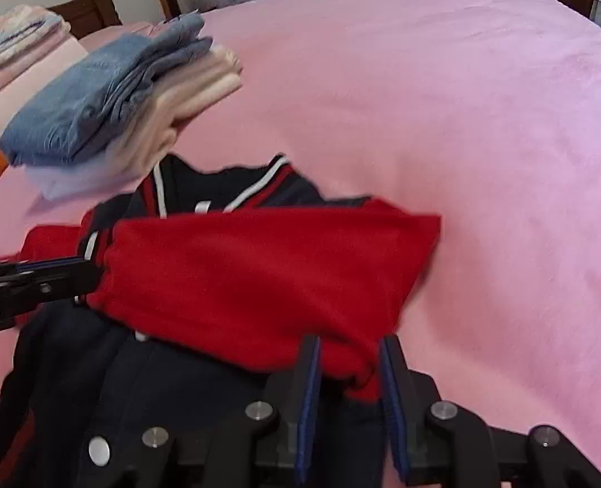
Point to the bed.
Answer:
(544, 161)
